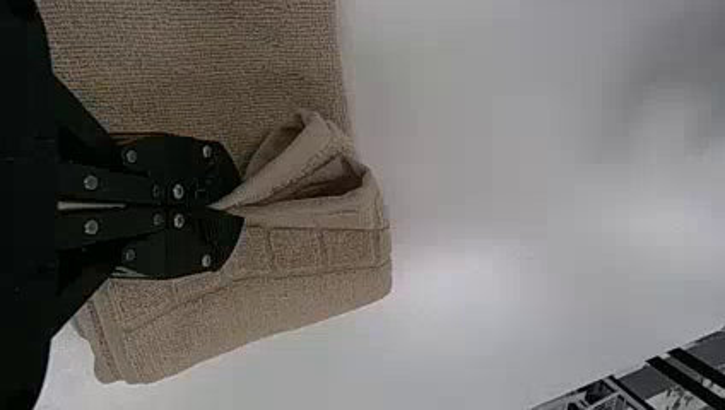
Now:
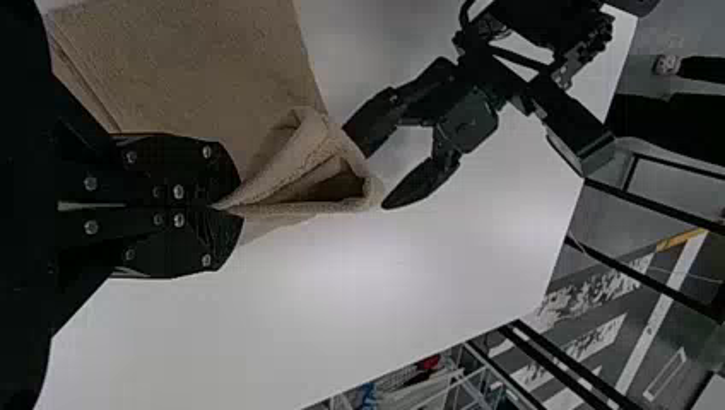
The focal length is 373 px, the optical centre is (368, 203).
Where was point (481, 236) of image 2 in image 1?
[647, 213]
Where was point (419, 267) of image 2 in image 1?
[555, 262]
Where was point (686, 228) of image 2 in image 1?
out of view
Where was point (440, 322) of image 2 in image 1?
[585, 343]
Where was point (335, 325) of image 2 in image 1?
[434, 349]
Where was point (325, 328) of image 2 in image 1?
[419, 355]
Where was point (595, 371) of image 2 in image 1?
out of view
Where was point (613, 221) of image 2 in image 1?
out of view
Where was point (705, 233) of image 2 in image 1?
out of view
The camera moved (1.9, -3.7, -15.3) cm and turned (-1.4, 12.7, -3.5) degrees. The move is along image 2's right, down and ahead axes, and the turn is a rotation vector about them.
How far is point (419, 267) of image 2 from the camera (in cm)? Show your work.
Same point in image 1: (555, 262)
Lens distortion: small
With the camera's turn undone = (555, 262) rotated by (1.4, -12.7, 3.5) degrees = (457, 256)
Shift in x = 457 - 419 = 38 px
Pixels from centre = 457 - 368 = 89 px
Depth = (focal length · move right - pixels from centre · move ahead) / shift = (373 · 1.9 - 89 · (-15.3)) / 38 = (708.7 - (-1361.7)) / 38 = 2070.4 / 38 = 54.5 cm
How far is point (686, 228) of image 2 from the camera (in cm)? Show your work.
Same point in image 1: out of view, so can't triangulate
Depth by eye ≈ 370.7 cm
